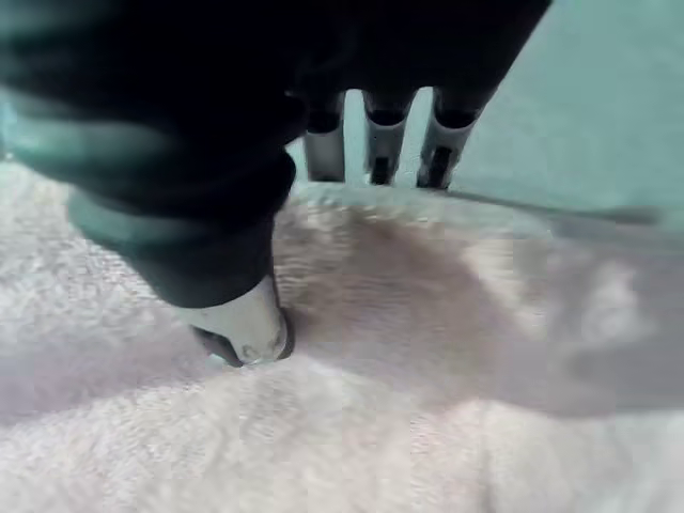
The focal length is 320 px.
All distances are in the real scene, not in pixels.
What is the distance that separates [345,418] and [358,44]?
0.117 meters

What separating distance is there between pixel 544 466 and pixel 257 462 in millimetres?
115

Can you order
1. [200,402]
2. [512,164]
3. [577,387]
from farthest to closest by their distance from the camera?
[512,164]
[577,387]
[200,402]

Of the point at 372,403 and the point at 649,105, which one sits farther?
the point at 649,105

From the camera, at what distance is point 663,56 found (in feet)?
0.814

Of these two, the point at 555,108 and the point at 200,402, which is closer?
the point at 200,402

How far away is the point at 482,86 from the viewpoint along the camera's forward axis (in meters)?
0.075

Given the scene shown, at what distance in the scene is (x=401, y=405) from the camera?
126mm

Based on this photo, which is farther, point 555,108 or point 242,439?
point 555,108

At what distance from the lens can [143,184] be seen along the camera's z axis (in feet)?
0.151

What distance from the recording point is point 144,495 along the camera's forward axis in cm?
11.1

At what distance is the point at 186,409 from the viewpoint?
11.2 cm

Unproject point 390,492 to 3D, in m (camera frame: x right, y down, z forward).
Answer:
(0.023, 0.087, 0.125)

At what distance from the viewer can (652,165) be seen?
0.822ft

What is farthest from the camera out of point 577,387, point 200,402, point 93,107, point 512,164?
point 512,164

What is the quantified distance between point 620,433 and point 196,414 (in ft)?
0.590

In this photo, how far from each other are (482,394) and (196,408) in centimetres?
11.3

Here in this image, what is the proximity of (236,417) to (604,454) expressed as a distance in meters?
0.155

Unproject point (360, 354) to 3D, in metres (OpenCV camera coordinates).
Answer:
(0.011, 0.033, 0.122)

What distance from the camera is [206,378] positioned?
0.371 feet

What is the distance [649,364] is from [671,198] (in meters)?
0.186

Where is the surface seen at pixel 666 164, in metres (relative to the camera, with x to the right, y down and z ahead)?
(0.269, -0.084, 0.253)

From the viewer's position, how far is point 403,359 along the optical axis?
127 millimetres
